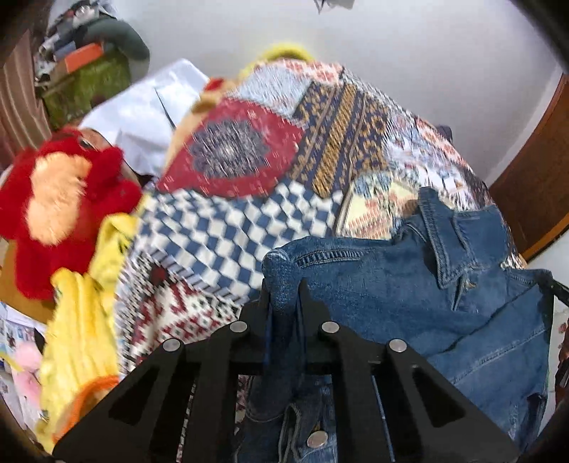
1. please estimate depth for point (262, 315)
Its depth is about 8.5 cm.
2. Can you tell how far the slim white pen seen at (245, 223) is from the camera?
I don't see a slim white pen.
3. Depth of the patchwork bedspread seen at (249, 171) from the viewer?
I'd say 27.8 cm.
